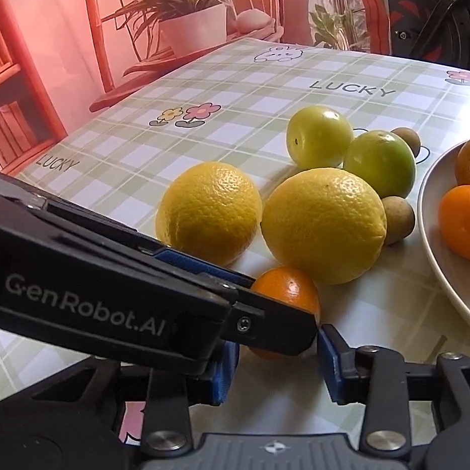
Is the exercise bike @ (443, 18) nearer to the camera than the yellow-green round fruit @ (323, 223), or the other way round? the yellow-green round fruit
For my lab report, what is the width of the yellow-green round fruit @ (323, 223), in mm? 59 mm
